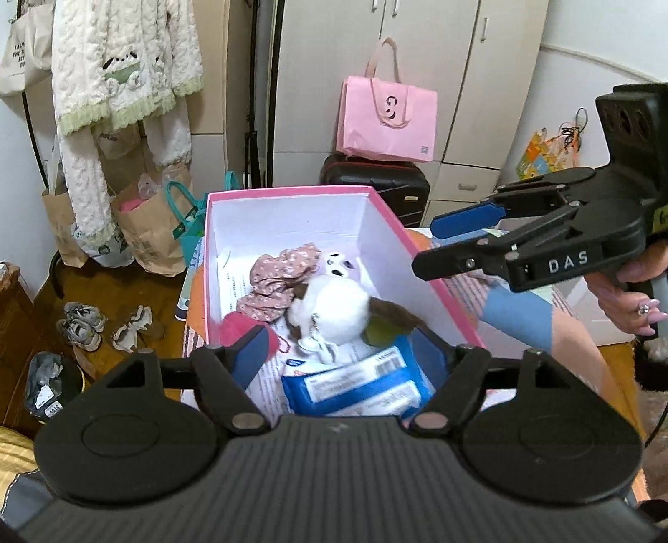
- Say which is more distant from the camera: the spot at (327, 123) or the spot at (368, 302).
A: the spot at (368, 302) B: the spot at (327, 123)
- B
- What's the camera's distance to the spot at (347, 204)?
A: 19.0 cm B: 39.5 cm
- B
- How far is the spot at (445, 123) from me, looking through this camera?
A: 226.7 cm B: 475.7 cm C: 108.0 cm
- C
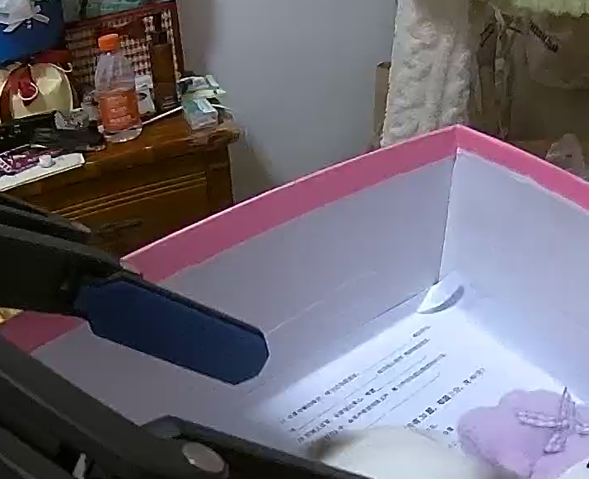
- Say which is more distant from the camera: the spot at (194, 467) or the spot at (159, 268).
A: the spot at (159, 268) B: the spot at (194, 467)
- A
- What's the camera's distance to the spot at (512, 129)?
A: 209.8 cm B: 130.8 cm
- B
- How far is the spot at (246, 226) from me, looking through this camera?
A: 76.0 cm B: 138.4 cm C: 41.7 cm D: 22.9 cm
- D
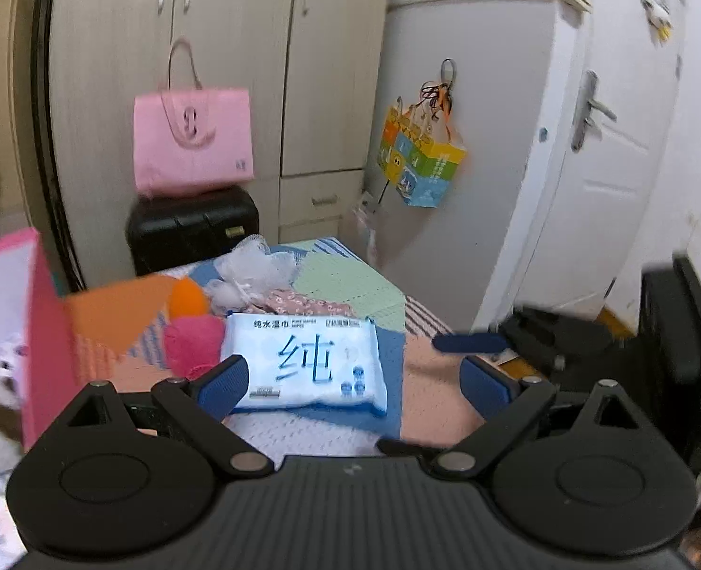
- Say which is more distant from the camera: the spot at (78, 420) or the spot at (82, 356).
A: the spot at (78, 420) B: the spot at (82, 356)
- B
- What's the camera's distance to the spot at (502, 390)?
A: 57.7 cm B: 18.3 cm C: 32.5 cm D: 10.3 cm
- D
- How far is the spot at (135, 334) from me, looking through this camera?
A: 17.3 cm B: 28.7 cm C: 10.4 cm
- B
